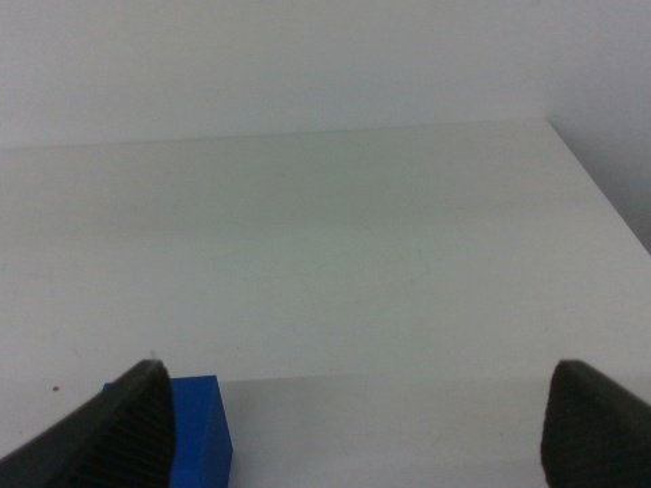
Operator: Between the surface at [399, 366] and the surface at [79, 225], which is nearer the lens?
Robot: the surface at [399, 366]
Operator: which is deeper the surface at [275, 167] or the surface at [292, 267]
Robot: the surface at [275, 167]
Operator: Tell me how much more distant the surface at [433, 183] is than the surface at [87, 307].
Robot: 4.6 in
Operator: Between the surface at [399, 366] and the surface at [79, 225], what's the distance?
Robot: 11.6 in
